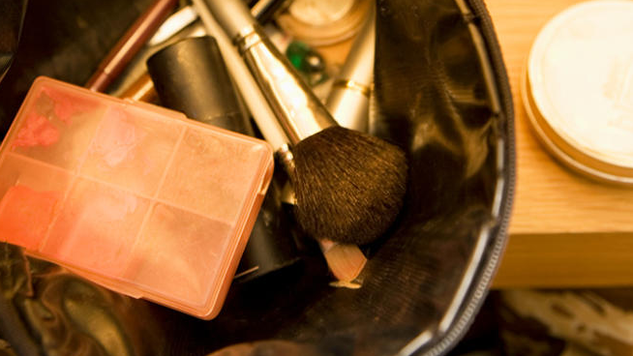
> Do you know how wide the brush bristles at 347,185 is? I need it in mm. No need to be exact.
46
